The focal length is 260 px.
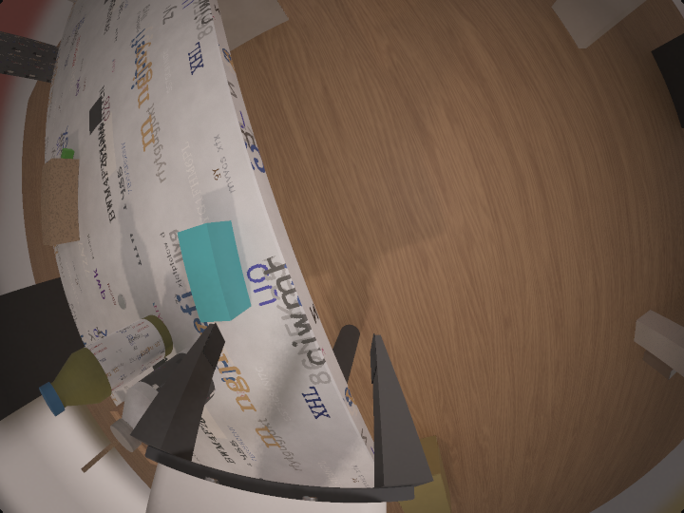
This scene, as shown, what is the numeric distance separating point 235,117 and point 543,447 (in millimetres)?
2222

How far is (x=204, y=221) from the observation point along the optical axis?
0.226 meters

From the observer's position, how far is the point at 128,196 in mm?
241

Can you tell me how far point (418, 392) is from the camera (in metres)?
1.142

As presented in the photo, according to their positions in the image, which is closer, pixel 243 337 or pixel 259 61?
pixel 243 337

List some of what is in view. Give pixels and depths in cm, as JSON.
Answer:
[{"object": "bottle", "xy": [108, 365], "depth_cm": 16.8}, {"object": "cube", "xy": [67, 153], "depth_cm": 24.5}, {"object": "box", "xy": [60, 201], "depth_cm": 23.3}, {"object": "block", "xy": [214, 271], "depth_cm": 19.1}, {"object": "coin", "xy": [122, 301], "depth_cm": 27.1}]

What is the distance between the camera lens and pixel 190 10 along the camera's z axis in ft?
0.615

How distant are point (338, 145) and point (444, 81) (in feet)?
1.779

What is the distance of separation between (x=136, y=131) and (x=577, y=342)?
5.777ft

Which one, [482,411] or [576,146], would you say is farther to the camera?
[482,411]

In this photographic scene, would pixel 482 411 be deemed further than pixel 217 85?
Yes

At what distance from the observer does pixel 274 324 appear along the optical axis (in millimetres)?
230

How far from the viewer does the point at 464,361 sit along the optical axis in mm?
1076

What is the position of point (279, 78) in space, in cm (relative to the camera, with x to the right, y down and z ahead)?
(-28.5, -81.5, 99.7)

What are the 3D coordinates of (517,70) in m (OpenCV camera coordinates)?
(0.794, -0.841, 0.800)

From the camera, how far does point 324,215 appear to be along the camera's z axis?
107.4 centimetres

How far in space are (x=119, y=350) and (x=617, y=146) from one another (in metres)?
1.851

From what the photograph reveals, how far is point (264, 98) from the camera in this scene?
102.6cm
